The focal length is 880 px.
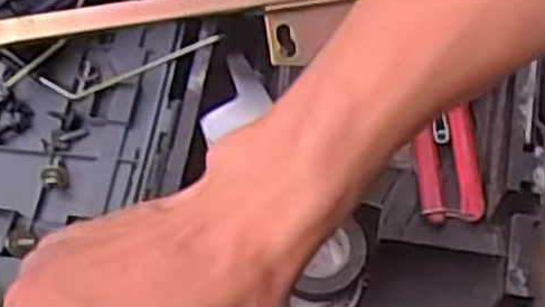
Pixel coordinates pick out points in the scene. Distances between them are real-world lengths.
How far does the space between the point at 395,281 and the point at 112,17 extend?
0.25 m

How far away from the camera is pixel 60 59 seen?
628 millimetres

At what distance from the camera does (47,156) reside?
59.9cm

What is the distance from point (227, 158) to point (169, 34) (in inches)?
11.49

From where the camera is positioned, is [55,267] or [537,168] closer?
[55,267]

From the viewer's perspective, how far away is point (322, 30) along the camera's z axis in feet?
1.89

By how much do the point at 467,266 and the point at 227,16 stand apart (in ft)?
0.73

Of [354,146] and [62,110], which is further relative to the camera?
[62,110]

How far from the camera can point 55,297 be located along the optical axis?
30.1 centimetres

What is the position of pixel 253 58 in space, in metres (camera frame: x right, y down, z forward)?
(-0.013, -0.065, 0.607)

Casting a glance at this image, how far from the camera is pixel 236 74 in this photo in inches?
23.91

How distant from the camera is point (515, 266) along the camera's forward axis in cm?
49.9

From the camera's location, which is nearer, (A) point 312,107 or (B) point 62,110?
(A) point 312,107

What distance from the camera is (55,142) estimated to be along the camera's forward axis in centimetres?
60.1

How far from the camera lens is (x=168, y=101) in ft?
1.82

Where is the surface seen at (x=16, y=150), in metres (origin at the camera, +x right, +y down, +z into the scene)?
(-0.175, -0.002, 0.615)

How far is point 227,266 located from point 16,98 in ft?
1.22

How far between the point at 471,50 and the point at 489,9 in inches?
0.61

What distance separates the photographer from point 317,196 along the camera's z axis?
12.03 inches

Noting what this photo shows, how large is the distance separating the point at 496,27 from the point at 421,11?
27 millimetres

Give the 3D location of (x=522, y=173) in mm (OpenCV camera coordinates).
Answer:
(151, 12, 524)

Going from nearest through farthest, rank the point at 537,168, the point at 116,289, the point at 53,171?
the point at 116,289 → the point at 537,168 → the point at 53,171

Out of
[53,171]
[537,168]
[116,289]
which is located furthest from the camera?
[53,171]
